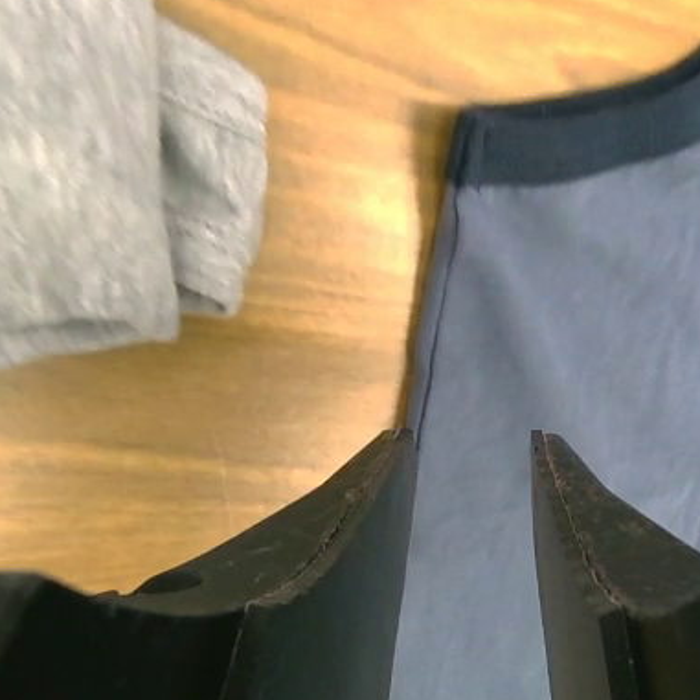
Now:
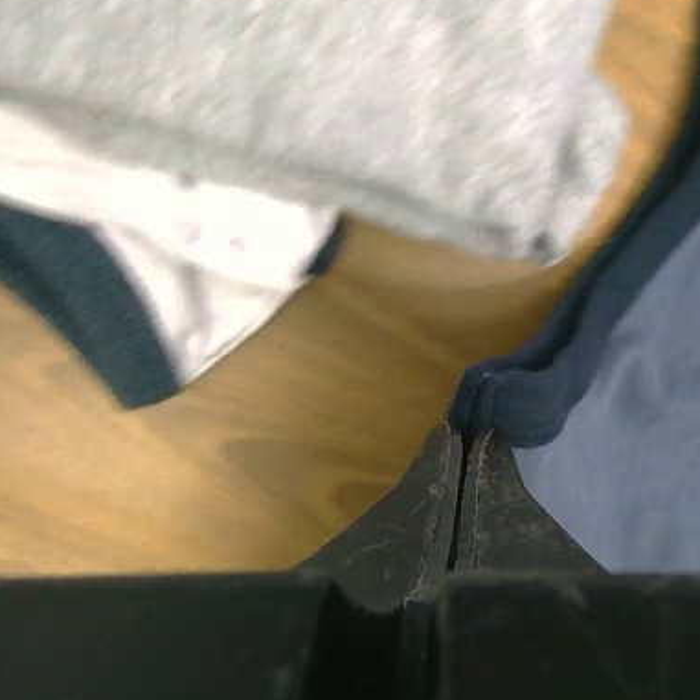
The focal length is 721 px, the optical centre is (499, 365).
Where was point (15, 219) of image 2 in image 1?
out of view
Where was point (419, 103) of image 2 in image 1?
out of view
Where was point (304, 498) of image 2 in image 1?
hidden
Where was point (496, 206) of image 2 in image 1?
[89, 297]
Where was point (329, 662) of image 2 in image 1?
on the gripper
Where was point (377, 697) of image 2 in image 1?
on the gripper
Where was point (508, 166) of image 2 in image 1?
[73, 242]
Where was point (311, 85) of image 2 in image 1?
out of view
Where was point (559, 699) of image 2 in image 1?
on the gripper
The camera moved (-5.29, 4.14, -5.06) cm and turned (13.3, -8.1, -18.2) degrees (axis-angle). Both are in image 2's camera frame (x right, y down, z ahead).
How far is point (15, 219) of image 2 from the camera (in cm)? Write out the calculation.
Same point in image 1: out of view, so can't triangulate
Depth ≈ 17.6 cm
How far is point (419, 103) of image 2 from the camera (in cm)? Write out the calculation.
Same point in image 1: out of view, so can't triangulate
Depth ≈ 17.7 cm
